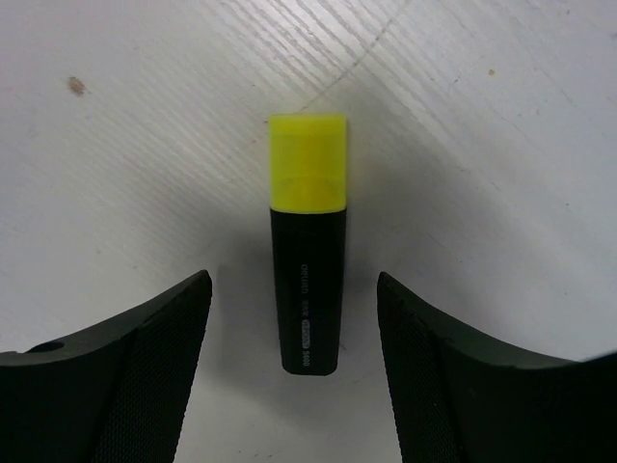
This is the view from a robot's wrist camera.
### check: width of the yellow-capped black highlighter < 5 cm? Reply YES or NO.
YES

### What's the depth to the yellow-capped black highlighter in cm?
12.2

